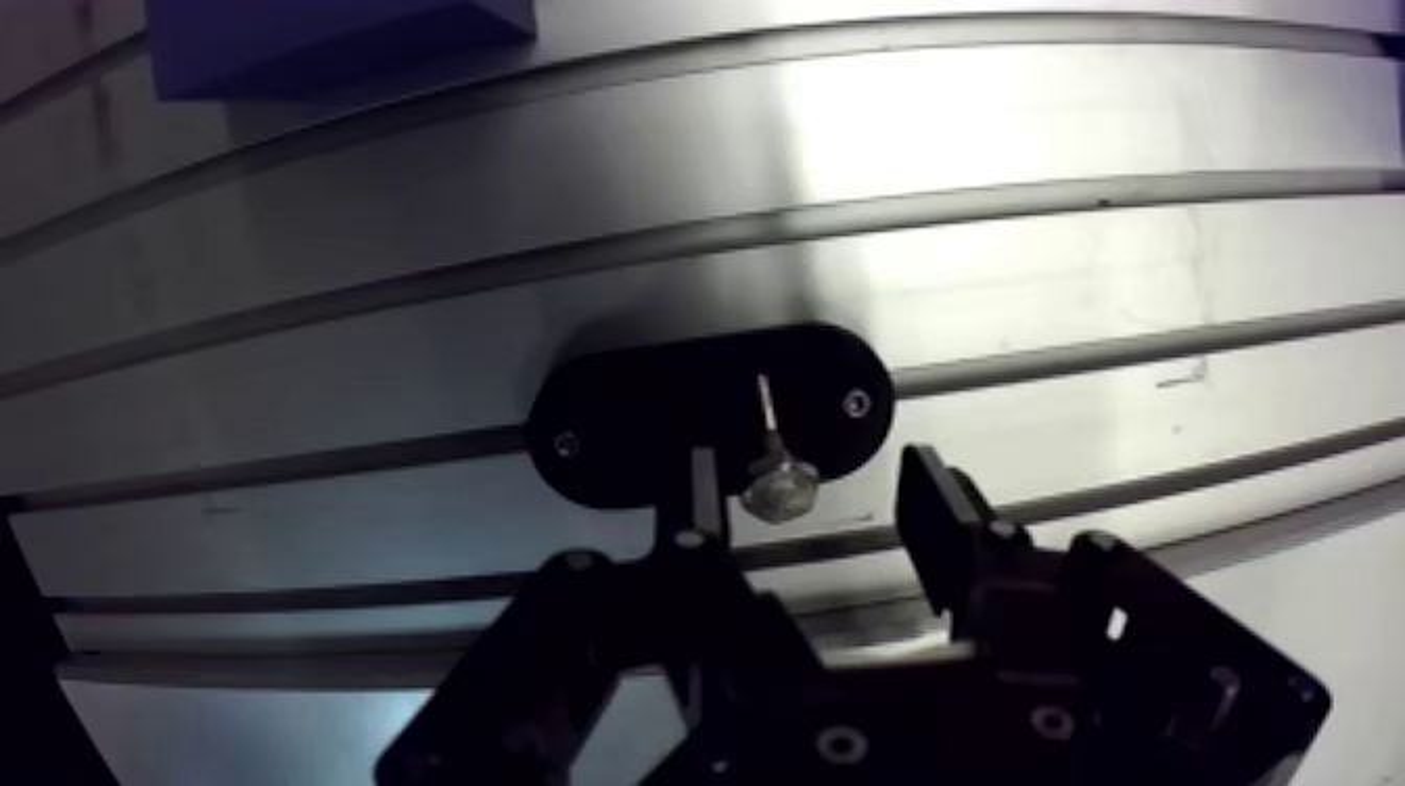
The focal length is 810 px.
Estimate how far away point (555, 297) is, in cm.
22.3
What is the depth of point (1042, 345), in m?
0.22
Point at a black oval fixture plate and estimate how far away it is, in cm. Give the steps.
Position in the image: (701, 419)
Endpoints: (527, 443), (894, 392)
Size in pixels = √((894 - 527)² + (443 - 392)²) = 371 px
Real size ≈ 10.4 cm
Depth = focal length × real size / size in pixels = 810 × 10.4 / 371 = 22.7 cm
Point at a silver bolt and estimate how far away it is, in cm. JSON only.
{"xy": [778, 490], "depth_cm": 18.4}
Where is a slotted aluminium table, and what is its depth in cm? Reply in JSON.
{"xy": [1006, 272], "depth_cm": 21.6}
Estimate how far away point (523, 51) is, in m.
0.20
